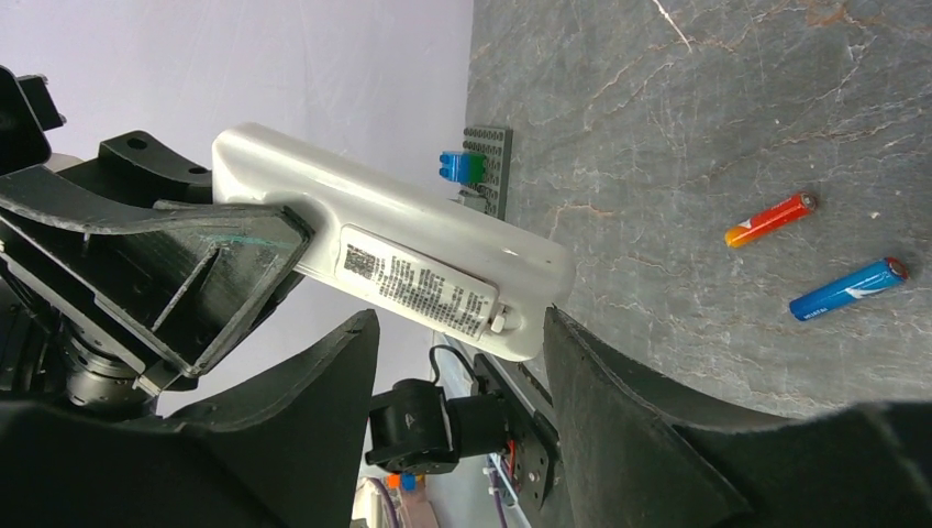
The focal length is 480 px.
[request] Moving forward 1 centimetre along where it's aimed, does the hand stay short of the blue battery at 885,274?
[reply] yep
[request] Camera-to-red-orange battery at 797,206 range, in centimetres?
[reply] 20.9
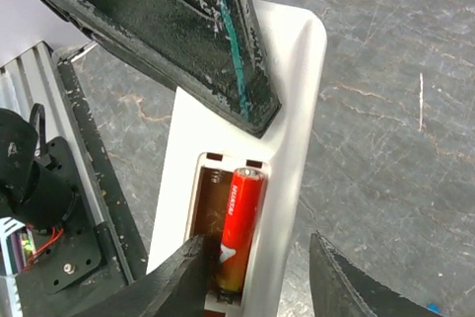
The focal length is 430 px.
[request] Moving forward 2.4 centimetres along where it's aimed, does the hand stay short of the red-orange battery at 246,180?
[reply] nope
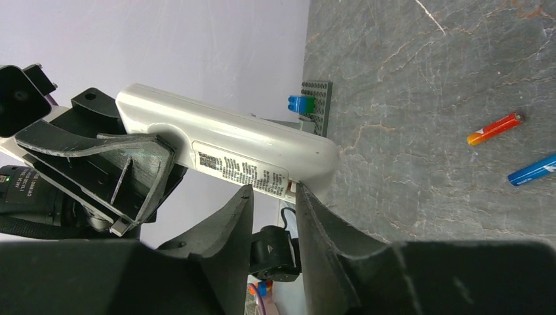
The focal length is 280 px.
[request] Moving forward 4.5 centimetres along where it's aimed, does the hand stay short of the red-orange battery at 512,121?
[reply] yep
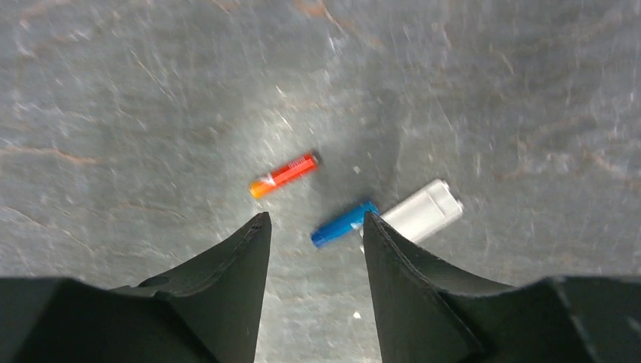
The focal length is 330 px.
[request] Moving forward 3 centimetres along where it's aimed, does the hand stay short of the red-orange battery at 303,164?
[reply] yep
